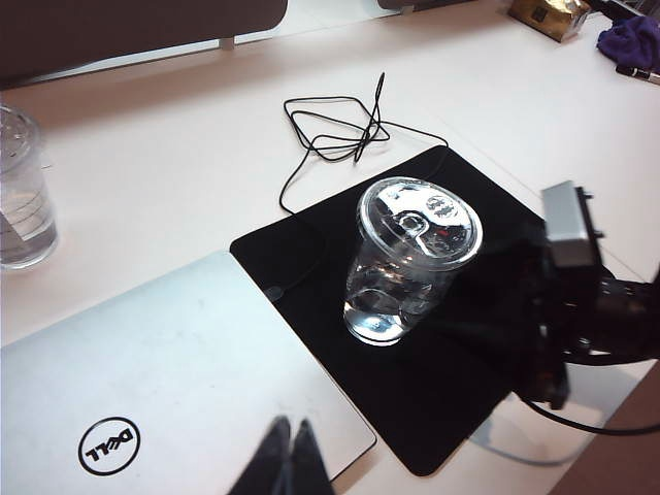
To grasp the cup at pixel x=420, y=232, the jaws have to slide right.
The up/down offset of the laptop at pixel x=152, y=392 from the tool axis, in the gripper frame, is 195 mm down.
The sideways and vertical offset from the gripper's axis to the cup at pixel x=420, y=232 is 67 mm right and 77 mm down.
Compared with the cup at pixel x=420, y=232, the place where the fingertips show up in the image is lower.
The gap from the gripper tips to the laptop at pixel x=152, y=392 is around 311 mm.
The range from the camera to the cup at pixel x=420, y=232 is 344 mm.
